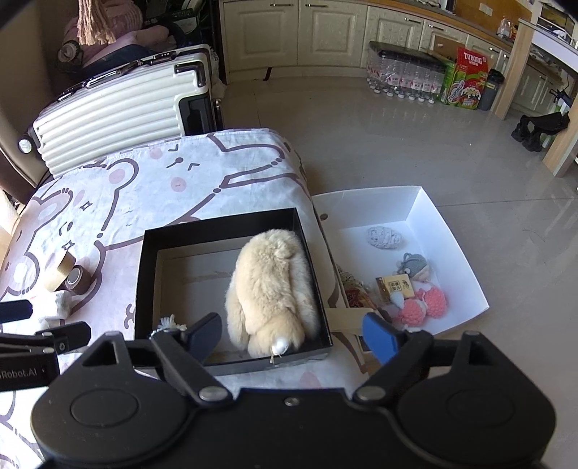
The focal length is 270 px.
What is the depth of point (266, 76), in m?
1.154
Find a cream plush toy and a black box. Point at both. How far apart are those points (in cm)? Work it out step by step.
Cream plush toy: at (272, 288), depth ≈ 25.8 cm
Black box: at (147, 281), depth ≈ 28.4 cm
Offset across the image ≈ 15.2 cm
Depth offset = 28.4 - 25.8 = 2.6 cm
Distance = sqrt(offset across the image^2 + depth offset^2) = sqrt(15.2^2 + 2.6^2) = 15.4 cm
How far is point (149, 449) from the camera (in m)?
0.035
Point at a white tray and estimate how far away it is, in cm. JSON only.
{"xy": [444, 255], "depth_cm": 49.0}
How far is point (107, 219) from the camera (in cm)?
39.9
